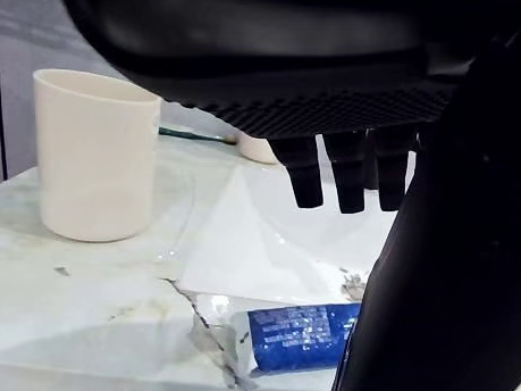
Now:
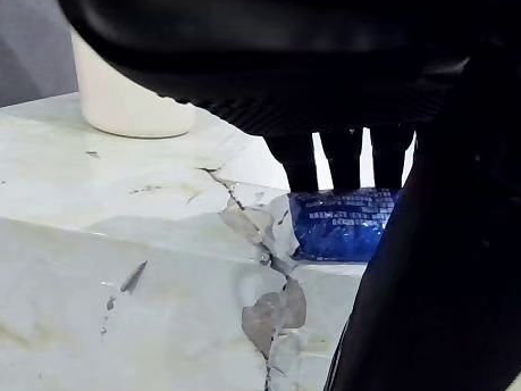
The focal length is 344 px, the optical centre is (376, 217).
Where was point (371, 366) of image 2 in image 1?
on the gripper
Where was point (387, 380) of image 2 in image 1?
on the gripper
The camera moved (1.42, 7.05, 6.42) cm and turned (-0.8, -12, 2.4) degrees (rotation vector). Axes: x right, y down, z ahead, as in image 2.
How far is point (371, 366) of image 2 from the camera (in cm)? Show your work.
Same point in image 1: it moves with the camera, so can't triangulate
Estimated depth ≈ 6.9 cm
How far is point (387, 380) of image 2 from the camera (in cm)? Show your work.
Same point in image 1: it moves with the camera, so can't triangulate
Estimated depth ≈ 6.9 cm
